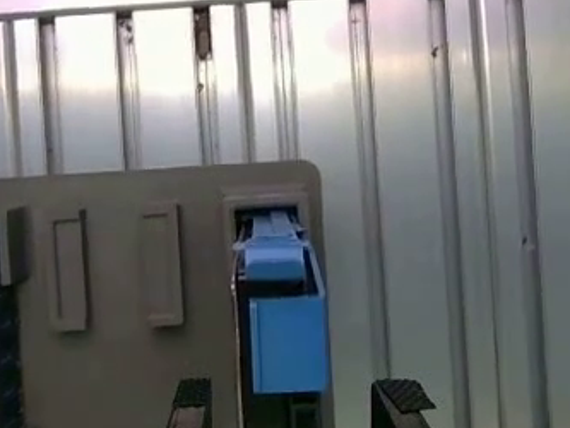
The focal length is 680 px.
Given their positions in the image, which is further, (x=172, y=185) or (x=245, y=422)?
(x=172, y=185)

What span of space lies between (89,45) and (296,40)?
10.6 centimetres

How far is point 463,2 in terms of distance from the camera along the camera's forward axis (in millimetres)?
341

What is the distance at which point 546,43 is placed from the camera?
0.346m

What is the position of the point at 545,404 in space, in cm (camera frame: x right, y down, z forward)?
(13.3, 9.7, 36.4)

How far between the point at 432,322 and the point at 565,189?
9.6 cm

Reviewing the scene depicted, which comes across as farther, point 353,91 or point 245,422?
point 353,91

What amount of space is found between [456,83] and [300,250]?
194 millimetres

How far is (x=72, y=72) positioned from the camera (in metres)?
0.337

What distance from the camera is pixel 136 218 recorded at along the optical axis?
1.097ft

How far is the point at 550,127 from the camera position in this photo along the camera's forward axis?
1.147 feet

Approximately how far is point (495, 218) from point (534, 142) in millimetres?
43

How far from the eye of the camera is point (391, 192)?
349 mm

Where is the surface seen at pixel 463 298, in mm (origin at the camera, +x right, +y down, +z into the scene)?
(90, 42, 357)

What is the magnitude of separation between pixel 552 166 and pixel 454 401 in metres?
0.129

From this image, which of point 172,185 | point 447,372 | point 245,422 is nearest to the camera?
point 245,422

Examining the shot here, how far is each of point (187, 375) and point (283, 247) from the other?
0.577 ft

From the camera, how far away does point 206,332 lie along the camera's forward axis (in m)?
0.341

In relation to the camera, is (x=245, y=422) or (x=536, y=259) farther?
(x=536, y=259)

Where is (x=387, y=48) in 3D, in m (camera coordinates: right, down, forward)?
(0.052, -0.084, 0.343)

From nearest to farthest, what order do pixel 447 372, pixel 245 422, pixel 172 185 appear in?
pixel 245 422 < pixel 172 185 < pixel 447 372

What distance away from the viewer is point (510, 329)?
35.8cm

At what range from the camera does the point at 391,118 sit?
1.135ft
